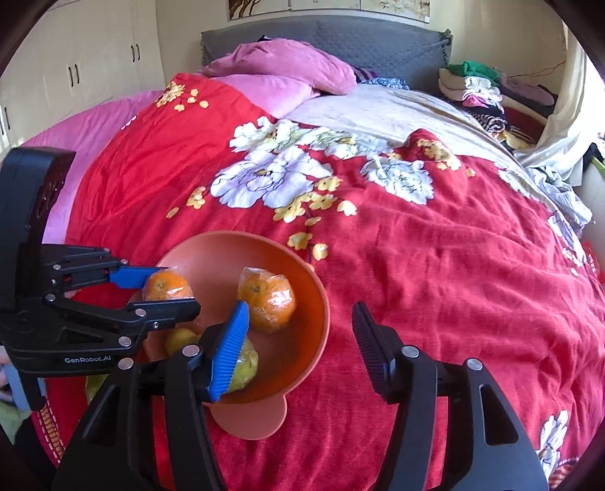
What's the range from the camera to point (115, 160)? Report lengths in inches.
Answer: 10
How far is point (267, 408) from me, looking through this camera? Report lengths in inches.
Answer: 4
Find the distance between point (235, 273) and point (259, 304). Report lengths in inches.
Answer: 2
From the camera's point of view, is point (259, 304) more than 4 inches away? Yes or no?
Answer: yes
point (454, 267) or point (161, 238) nearer to camera
Answer: point (454, 267)
Let me know the depth of point (309, 102). Report lengths in inches.
Answer: 27
